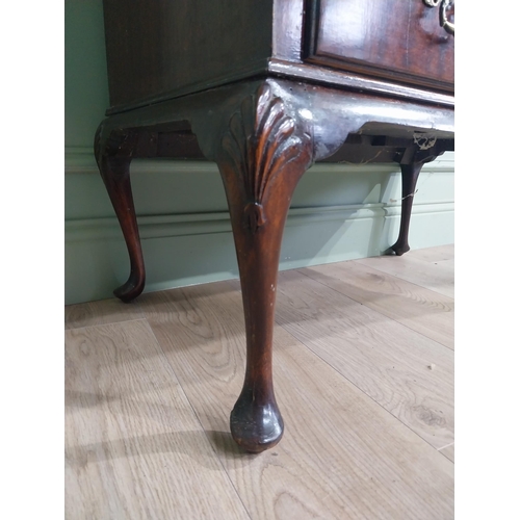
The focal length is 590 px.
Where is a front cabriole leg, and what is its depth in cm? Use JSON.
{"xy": [258, 242], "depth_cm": 50.5}
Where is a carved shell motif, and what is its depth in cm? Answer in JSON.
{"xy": [261, 149], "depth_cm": 48.7}
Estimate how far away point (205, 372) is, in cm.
66.6
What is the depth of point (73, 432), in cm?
55.7
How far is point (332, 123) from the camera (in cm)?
53.6
